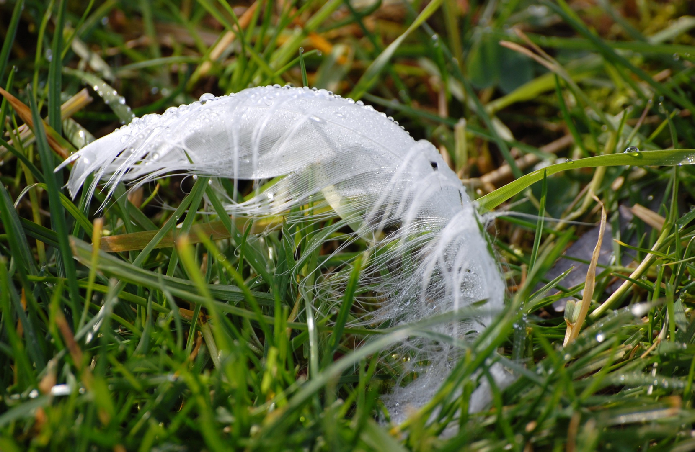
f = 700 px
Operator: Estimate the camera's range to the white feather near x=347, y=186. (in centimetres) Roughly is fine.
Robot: The white feather near x=347, y=186 is at a depth of 11 centimetres.
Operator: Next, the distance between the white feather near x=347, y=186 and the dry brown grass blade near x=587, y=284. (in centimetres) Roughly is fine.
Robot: The distance separating the white feather near x=347, y=186 and the dry brown grass blade near x=587, y=284 is roughly 4 centimetres.
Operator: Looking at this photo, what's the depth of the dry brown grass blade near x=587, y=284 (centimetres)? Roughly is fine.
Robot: The distance between the lens and the dry brown grass blade near x=587, y=284 is 10 centimetres.
